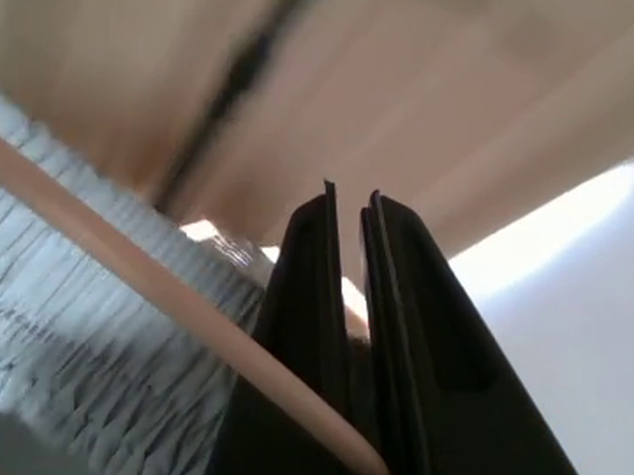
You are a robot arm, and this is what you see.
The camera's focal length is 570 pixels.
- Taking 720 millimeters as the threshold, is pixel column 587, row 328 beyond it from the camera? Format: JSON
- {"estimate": true}
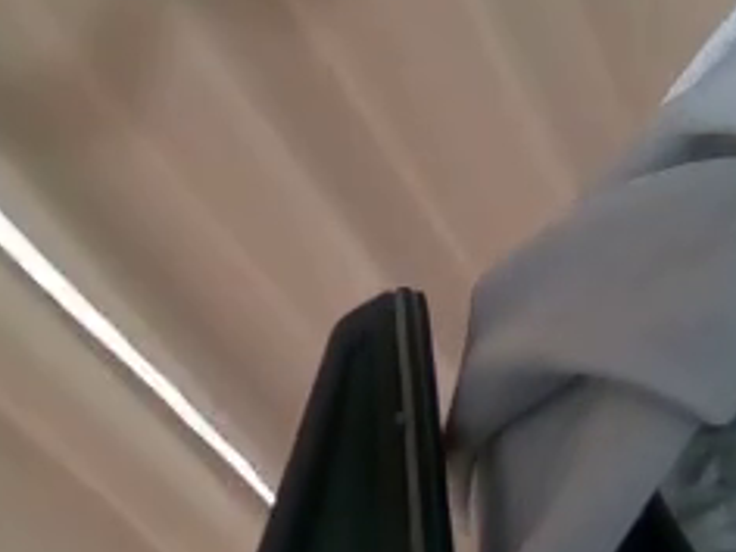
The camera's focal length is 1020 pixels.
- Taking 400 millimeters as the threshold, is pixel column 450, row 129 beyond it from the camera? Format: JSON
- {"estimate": true}
